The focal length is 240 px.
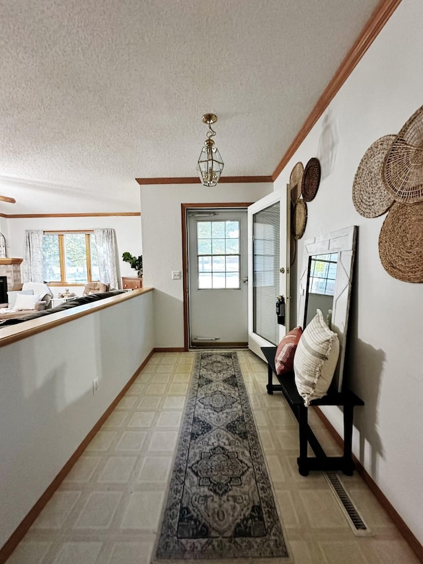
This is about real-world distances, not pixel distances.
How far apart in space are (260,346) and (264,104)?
96.6 inches

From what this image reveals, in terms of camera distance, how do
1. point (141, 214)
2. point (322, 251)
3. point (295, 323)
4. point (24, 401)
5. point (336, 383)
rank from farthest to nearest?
point (141, 214)
point (295, 323)
point (322, 251)
point (336, 383)
point (24, 401)

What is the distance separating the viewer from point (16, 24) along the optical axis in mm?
1136

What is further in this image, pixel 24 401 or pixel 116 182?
pixel 116 182

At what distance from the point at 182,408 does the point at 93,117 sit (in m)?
2.51

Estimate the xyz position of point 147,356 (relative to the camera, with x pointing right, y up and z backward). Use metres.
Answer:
(-0.83, -0.95, -3.03)

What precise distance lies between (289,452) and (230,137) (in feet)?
8.53

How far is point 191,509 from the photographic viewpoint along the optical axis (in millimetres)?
1174

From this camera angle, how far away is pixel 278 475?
136cm

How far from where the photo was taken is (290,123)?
6.71ft

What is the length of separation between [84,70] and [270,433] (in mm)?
2669

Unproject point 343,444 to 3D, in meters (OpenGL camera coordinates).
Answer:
(0.85, -1.05, -1.51)

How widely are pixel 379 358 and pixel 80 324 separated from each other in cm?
178

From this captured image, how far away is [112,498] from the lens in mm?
1237

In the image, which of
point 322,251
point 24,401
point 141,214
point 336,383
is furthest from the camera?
point 141,214

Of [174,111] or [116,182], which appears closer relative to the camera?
[174,111]

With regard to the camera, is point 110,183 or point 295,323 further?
point 110,183

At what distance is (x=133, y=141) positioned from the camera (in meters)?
2.26

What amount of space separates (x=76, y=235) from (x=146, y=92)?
4882 mm

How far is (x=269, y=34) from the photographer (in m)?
1.22

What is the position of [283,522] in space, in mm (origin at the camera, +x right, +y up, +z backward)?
(337, -1132, -1106)

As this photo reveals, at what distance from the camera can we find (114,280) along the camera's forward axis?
554 cm

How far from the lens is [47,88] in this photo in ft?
5.14
